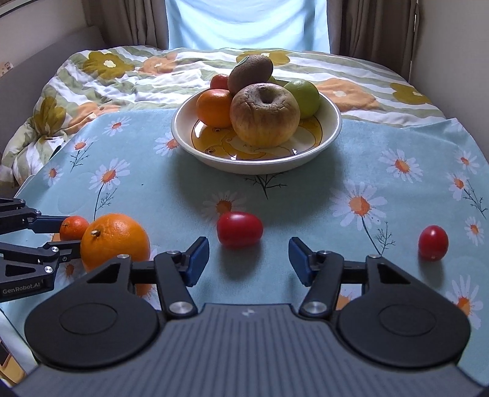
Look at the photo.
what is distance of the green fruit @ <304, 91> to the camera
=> Approximately 254 millimeters.
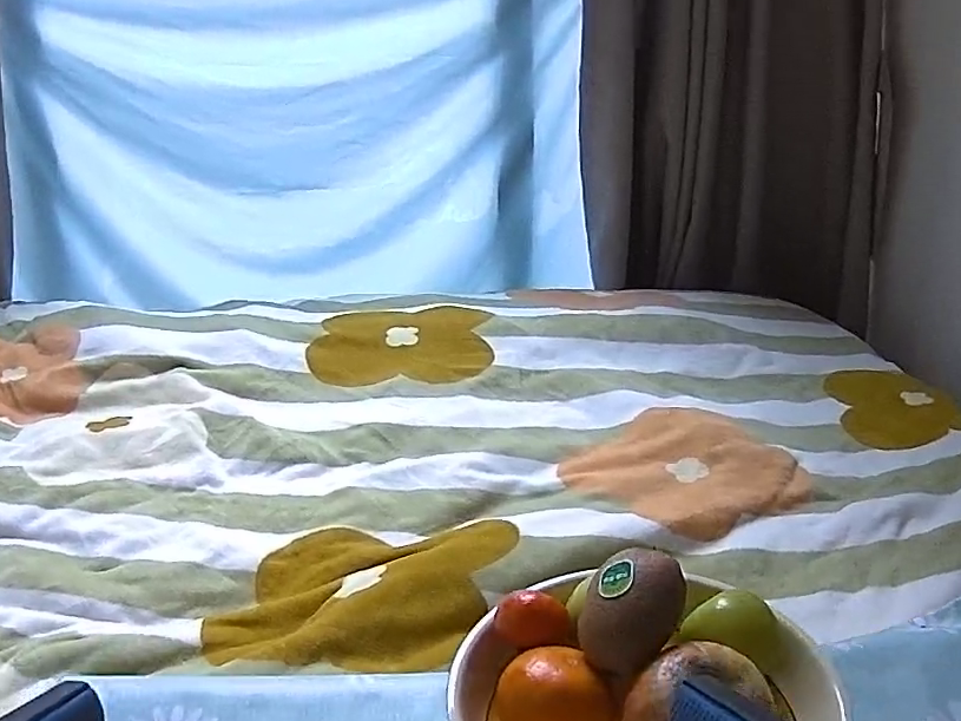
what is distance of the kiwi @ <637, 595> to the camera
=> Approximately 384 millimeters.
